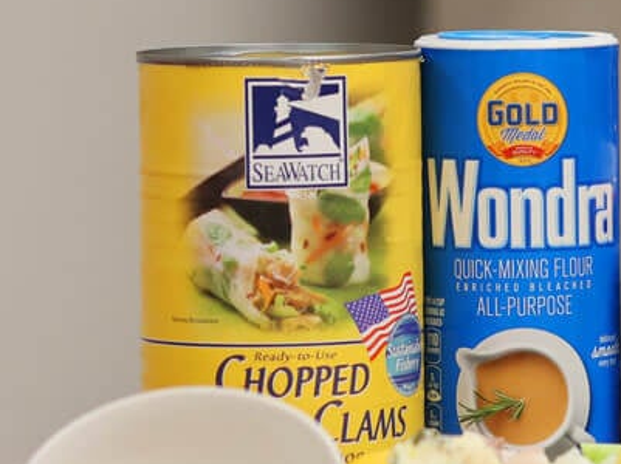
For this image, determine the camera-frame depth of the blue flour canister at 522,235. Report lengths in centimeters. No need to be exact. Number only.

119

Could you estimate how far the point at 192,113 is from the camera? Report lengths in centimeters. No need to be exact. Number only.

114

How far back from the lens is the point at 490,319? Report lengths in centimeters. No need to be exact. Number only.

120

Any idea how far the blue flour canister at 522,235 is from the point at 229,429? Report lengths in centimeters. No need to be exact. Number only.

16

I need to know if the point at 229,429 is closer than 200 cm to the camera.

yes

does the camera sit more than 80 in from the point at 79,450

no

